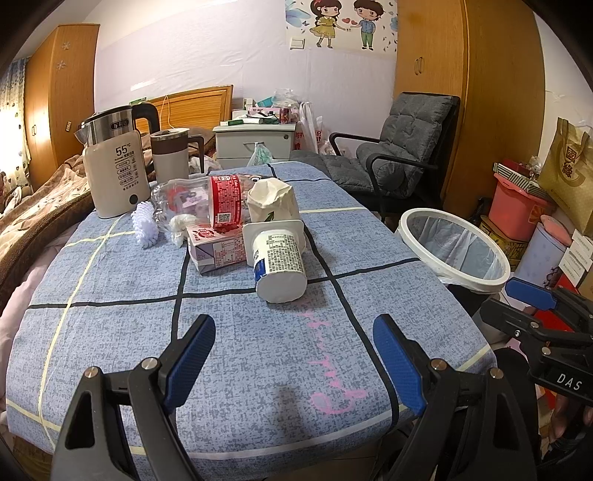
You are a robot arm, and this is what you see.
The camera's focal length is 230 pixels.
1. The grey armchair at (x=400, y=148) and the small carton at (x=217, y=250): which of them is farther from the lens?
The grey armchair.
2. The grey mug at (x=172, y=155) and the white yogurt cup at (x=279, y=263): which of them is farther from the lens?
The grey mug.
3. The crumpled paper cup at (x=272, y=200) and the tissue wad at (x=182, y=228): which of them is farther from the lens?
The tissue wad.
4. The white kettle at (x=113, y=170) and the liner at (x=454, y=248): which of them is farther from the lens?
The liner.
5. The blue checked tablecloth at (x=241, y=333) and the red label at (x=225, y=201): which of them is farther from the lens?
The red label.
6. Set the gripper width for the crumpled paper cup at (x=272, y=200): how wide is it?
Approx. 0.052 meters.
